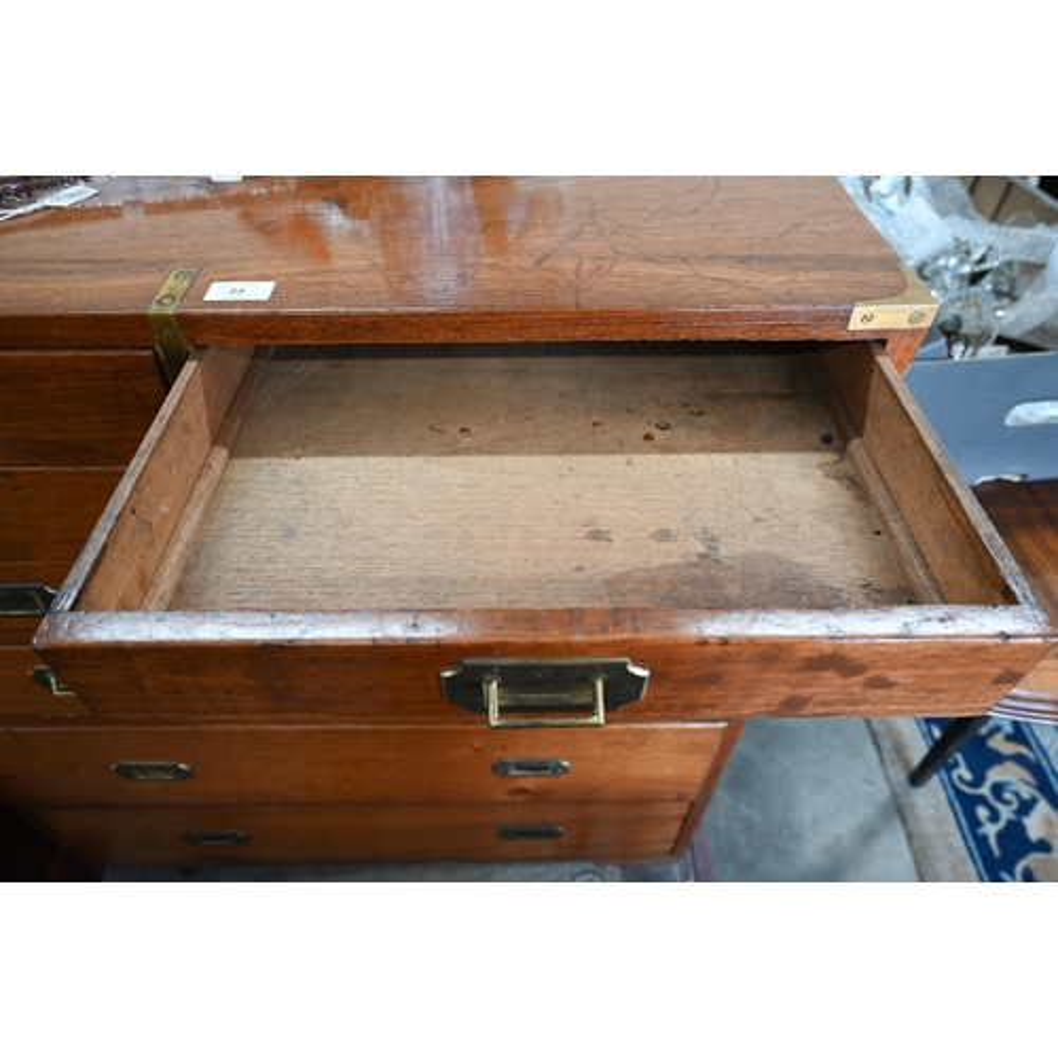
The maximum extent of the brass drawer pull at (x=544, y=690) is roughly 103 mm.
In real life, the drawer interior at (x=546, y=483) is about 532 mm long.
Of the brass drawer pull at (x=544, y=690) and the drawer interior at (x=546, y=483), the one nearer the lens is the brass drawer pull.
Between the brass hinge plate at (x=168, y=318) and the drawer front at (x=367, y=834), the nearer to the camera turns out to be the brass hinge plate.
